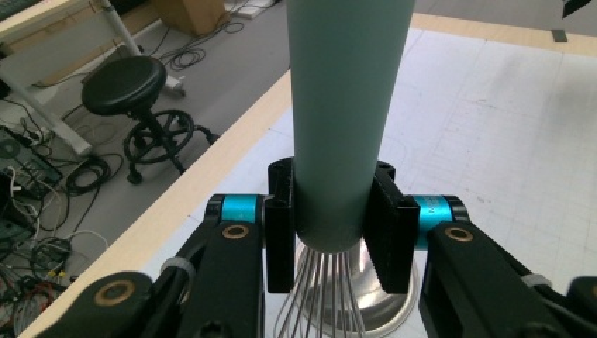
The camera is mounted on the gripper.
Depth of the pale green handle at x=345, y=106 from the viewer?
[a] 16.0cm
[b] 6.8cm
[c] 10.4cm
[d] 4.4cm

[b]

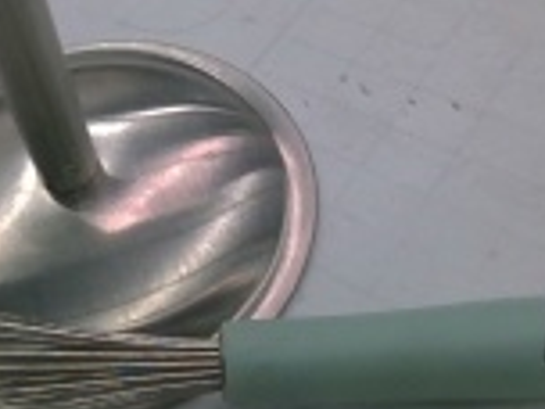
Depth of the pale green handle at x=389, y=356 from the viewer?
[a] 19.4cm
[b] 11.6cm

[a]

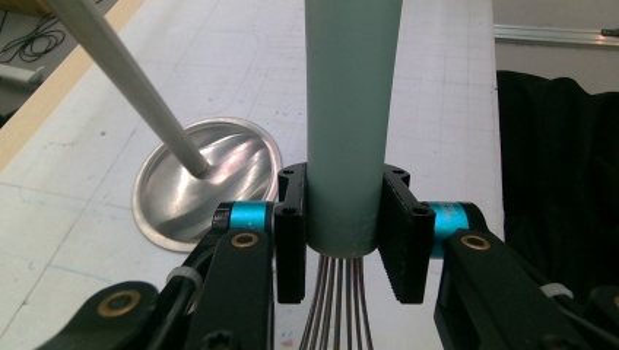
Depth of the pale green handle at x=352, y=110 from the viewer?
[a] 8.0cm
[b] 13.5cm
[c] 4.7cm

[a]

